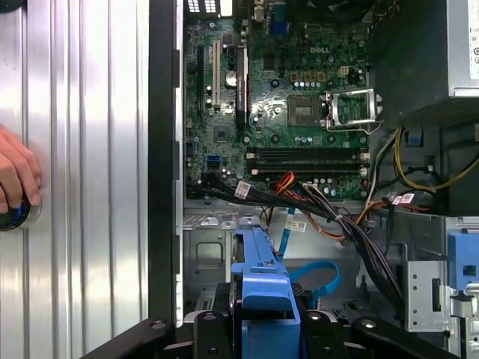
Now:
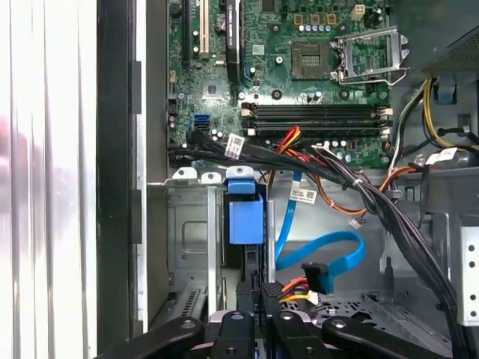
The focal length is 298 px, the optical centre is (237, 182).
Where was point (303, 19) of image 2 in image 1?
[298, 76]
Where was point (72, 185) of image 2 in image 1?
[102, 211]
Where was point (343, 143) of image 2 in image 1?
[329, 180]
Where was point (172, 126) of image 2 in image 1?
[189, 165]
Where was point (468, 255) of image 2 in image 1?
[412, 281]
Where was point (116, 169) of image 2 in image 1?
[162, 222]
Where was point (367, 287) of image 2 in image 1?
[348, 297]
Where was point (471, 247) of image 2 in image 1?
[414, 276]
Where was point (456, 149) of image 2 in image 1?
[413, 194]
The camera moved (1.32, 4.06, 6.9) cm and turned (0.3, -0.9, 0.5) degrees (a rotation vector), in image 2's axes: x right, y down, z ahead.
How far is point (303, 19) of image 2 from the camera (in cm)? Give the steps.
Same point in image 1: (298, 76)
Lens distortion: small
With the camera's turn undone = (298, 76) rotated by (-0.3, 0.9, -0.5) degrees = (302, 77)
Disparity in y = 77 - 19 = 58 px
Pixels from centre = 77 - 182 = -105 px
Depth = (focal length * move down - pixels from centre * move ahead) / disparity = (298 * 4.06 - (-105) * 6.9) / 58 = (1209.88 - (-724.5)) / 58 = 1934.38 / 58 = 33.4 cm
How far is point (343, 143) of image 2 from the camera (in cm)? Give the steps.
Same point in image 1: (329, 180)
Lens distortion: small
With the camera's turn undone = (329, 180) rotated by (-0.3, 0.9, -0.5) degrees = (334, 181)
Disparity in y = 181 - 143 = 38 px
Pixels from centre = 181 - 182 = -1 px
Depth = (focal length * move down - pixels from centre * move ahead) / disparity = (298 * 4.06 - (-1) * 6.9) / 38 = (1209.88 - (-6.9)) / 38 = 1216.78 / 38 = 32.0 cm
